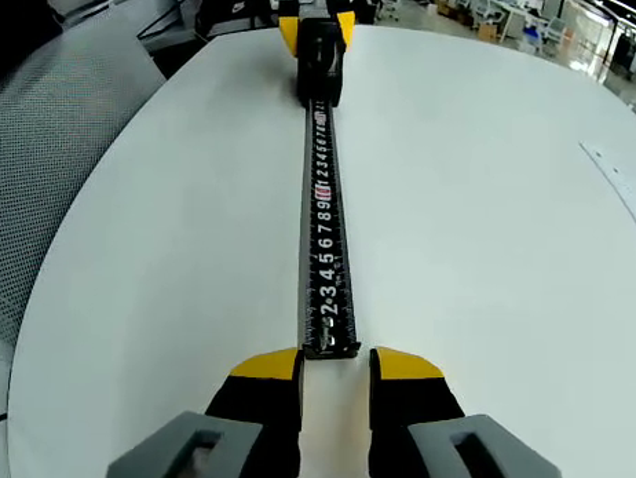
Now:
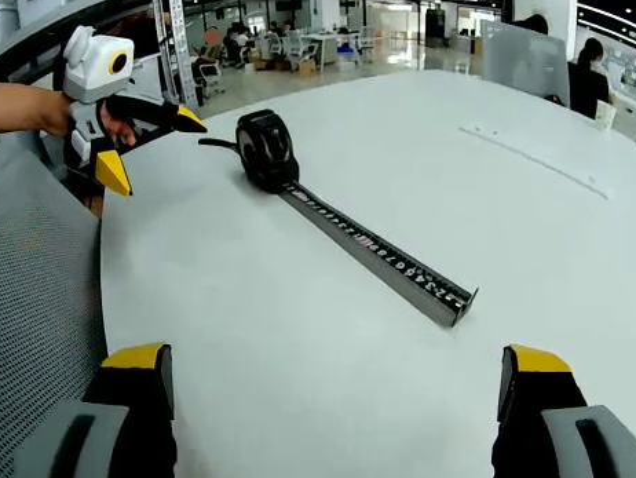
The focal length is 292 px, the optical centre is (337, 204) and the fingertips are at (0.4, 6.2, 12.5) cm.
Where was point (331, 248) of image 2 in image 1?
[290, 182]
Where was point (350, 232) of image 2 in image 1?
[320, 175]
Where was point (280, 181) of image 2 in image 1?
[312, 95]
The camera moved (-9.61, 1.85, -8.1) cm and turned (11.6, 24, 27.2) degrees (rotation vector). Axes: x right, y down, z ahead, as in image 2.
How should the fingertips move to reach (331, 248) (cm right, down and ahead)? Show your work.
Match in image 1: (290, 182)
Lens distortion: small
Corrected for the turn = (290, 182) rotated by (-11.6, -24, -27.2) degrees = (159, 303)
Shift in x = 159 − 331 = -172 px
Pixels from centre = 159 − 337 = -178 px
Depth = (focal length × move right − pixels from centre × move ahead) / shift = (292 × (-9.61) − (-178) × (-8.1)) / (-172) = (-2806.12 − 1441.8) / (-172) = -4247.92 / (-172) = 24.7 cm
Right of the camera = (x − centre x) × depth / focal length = (331 − 337) × 24.7 / 292 = -0.5 cm
Down from the camera = (y − centre y) × depth / focal length = (248 − 204) × 24.7 / 292 = 3.7 cm
Offset = (right, down, depth) − fingertips = (-0.5, 3.7, 24.7) − (0.4, 6.2, 12.5) = (-0.9, -2.5, 12.2) cm
Between the fingers? no
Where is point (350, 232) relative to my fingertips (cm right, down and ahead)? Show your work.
Match in image 1: (320, 175)
Lens distortion: small
Corrected for the turn = (320, 175) rotated by (-11.6, -24, -27.2) degrees = (192, 277)
Shift in x = 192 − 350 = -158 px
Pixels from centre = 192 − 337 = -145 px
Depth = (focal length × move right − pixels from centre × move ahead) / shift = (292 × (-9.61) − (-145) × (-8.1)) / (-158) = (-2806.12 − 1174.5) / (-158) = -3980.62 / (-158) = 25.2 cm
Right of the camera = (x − centre x) × depth / focal length = (350 − 337) × 25.2 / 292 = 1.1 cm
Down from the camera = (y − centre y) × depth / focal length = (232 − 204) × 25.2 / 292 = 2.4 cm
Offset = (right, down, depth) − fingertips = (1.1, 2.4, 25.2) − (0.4, 6.2, 12.5) = (0.7, -3.8, 12.7) cm
Between the fingers? no
